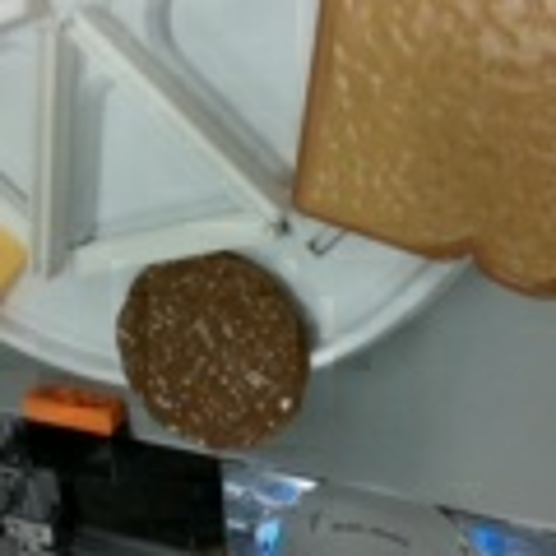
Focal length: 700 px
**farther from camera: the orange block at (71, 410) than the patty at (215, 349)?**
yes

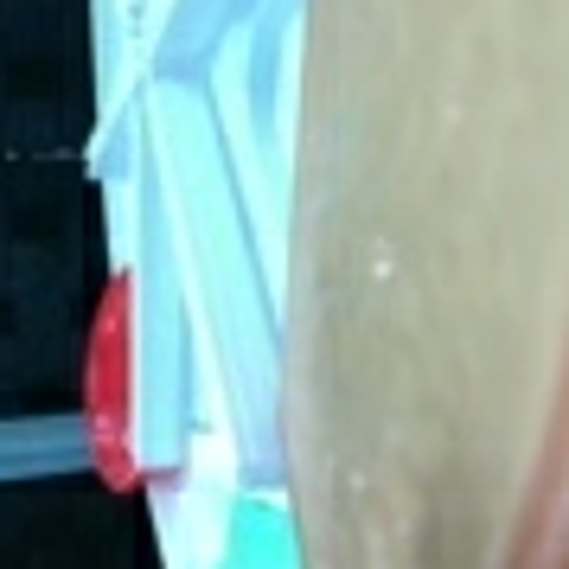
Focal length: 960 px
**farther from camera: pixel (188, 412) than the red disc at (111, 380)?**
no

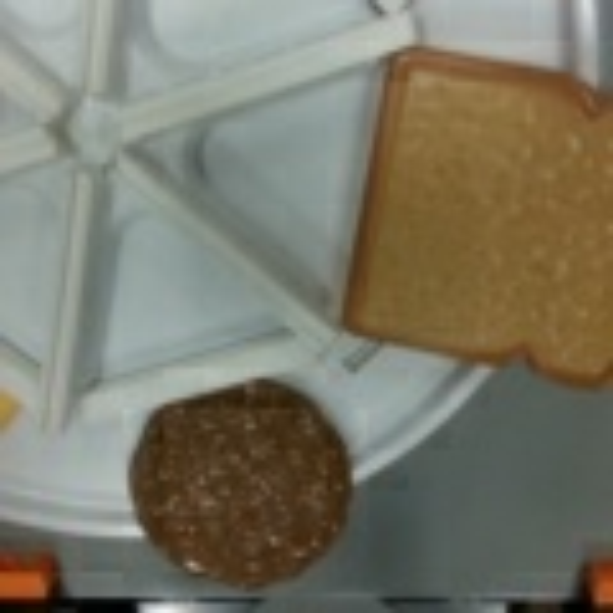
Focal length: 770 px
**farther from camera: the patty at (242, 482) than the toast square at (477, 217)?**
yes

